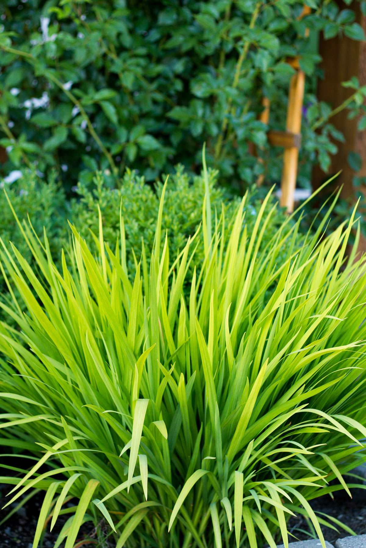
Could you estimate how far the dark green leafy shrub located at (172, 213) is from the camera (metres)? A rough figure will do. Approximately 1.6 m
